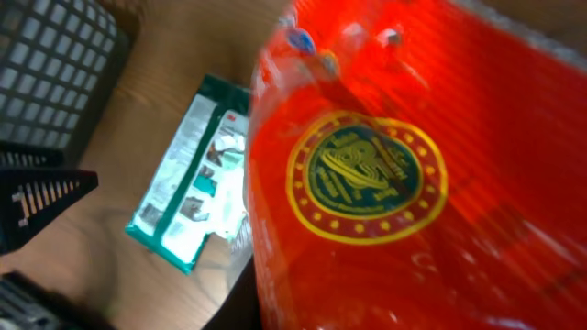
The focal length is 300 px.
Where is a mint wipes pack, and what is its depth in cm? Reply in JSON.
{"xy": [190, 206], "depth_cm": 46.6}
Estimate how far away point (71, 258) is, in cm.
53.3
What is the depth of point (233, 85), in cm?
48.4
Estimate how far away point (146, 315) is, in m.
0.480
